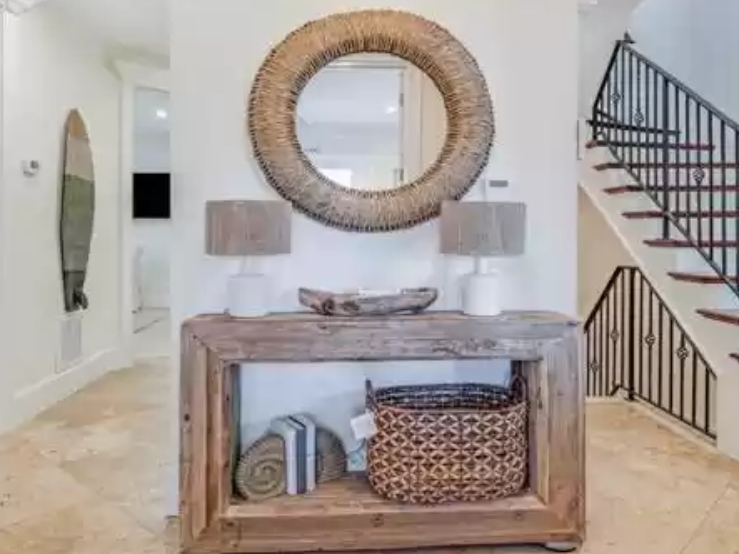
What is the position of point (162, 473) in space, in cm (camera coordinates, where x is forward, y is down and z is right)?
(310, 91, -96)

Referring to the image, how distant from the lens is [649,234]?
424 centimetres

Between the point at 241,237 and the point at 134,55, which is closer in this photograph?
the point at 241,237

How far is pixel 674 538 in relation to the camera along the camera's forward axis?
96.9 inches

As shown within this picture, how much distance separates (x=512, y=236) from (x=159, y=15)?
306 cm

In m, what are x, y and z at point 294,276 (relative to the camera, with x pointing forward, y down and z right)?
(2.60, -0.01, -0.30)

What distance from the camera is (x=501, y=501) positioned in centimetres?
234

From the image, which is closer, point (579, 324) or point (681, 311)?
point (579, 324)

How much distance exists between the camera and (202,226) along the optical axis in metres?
2.52

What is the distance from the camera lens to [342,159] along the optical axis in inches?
103

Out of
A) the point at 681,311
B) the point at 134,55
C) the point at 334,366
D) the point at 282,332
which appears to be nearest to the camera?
the point at 282,332

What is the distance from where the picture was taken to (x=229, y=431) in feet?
7.48

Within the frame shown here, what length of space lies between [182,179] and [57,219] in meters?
2.27

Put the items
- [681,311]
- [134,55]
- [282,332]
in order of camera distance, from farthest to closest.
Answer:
[134,55], [681,311], [282,332]

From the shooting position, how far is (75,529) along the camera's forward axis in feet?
8.18

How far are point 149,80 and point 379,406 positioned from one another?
13.8 feet

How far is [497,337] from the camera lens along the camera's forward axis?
228 cm

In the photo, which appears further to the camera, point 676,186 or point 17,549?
point 676,186

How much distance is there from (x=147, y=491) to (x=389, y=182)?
1678 millimetres

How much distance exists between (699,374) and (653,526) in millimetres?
2542

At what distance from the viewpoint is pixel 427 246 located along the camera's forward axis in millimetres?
2641

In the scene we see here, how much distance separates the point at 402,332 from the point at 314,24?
4.01ft

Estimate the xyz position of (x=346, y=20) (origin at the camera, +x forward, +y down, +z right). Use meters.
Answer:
(2.50, -0.97, -0.09)
